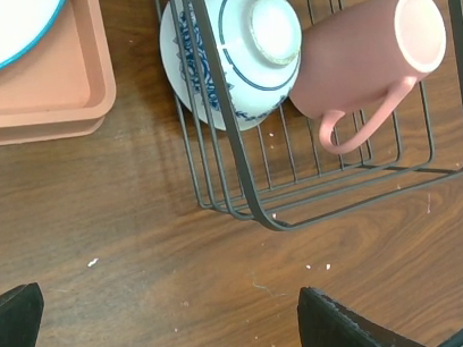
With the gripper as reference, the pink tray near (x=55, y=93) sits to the left.
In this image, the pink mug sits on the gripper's right.
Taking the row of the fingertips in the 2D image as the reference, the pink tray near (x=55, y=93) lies above it.
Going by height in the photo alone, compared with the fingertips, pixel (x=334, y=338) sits lower.
